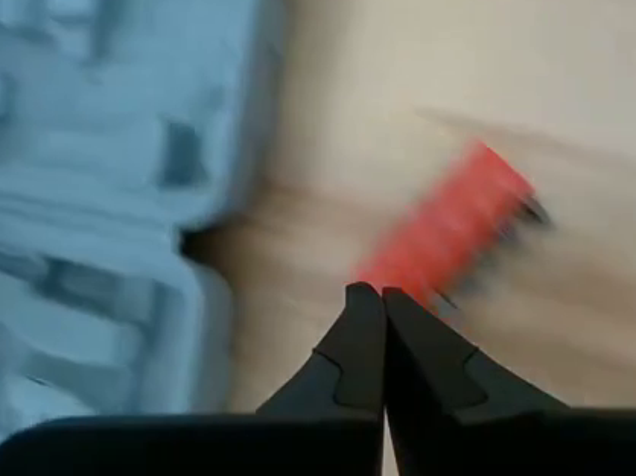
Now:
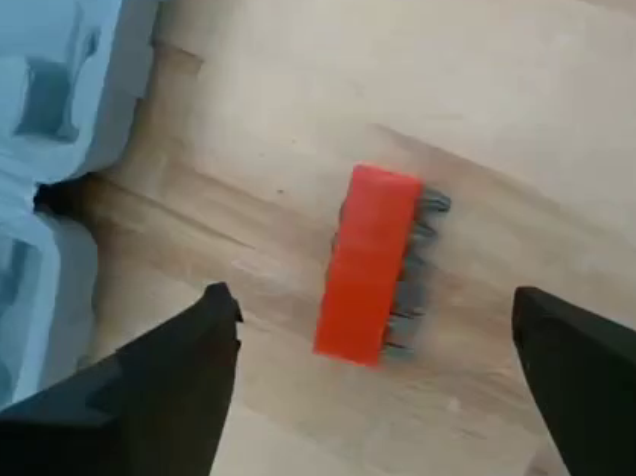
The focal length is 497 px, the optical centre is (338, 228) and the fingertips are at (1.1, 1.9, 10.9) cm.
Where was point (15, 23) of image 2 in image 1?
[146, 91]
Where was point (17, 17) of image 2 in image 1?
[147, 86]
